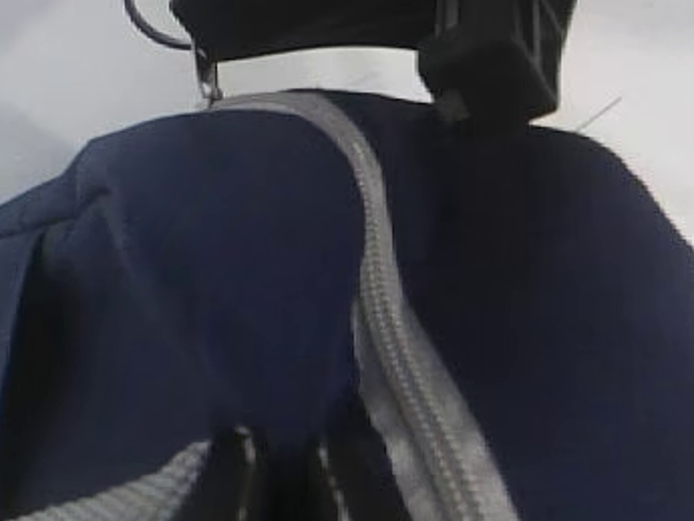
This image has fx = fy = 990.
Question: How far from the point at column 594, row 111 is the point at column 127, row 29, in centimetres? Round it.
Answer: 20 cm

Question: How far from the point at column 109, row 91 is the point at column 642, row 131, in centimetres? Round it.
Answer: 23 cm

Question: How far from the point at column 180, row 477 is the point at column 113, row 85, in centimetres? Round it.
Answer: 31 cm

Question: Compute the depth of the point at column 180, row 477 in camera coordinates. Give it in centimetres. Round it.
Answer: 11 cm

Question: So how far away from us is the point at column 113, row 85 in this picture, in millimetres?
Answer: 390 mm

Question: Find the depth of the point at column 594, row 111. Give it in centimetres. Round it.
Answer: 43 cm

